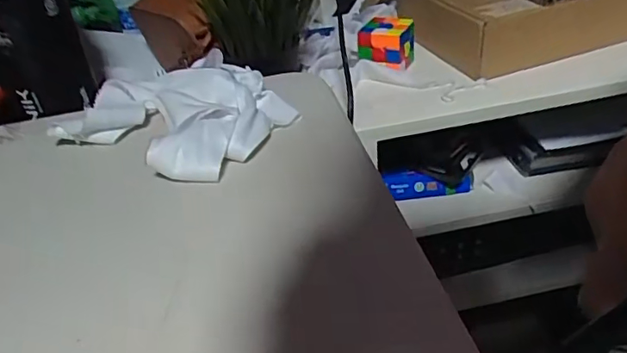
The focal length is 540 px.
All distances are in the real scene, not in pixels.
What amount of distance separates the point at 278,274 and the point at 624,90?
53.5 centimetres

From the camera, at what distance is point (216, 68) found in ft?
1.34

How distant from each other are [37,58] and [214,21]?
0.584 ft

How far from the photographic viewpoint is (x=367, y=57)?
0.66 meters

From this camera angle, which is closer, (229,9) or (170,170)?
(170,170)

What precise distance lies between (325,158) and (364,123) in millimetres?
250

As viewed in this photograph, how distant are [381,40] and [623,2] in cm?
30.0

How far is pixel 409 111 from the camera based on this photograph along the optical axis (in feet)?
1.99

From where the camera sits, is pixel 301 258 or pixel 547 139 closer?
pixel 301 258

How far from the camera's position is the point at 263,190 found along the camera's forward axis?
1.061ft

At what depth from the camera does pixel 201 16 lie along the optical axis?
599 millimetres

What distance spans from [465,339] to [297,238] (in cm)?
10.3

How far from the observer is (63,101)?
0.55m

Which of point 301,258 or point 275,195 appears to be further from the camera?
point 275,195

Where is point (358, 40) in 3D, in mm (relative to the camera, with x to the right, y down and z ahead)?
(55, -165, 650)

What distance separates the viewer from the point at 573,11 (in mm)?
627

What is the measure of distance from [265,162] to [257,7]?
0.24 metres

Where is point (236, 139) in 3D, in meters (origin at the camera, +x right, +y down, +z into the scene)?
(-0.051, -0.025, 0.352)

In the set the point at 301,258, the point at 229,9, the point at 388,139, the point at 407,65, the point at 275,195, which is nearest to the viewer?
the point at 301,258

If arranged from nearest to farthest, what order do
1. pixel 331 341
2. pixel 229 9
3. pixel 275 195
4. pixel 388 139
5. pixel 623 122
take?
pixel 331 341 → pixel 275 195 → pixel 229 9 → pixel 388 139 → pixel 623 122

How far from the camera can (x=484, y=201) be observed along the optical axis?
71.0 centimetres

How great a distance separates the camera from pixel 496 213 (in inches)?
27.24

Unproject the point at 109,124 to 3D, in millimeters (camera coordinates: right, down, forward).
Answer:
(-147, -38, 386)
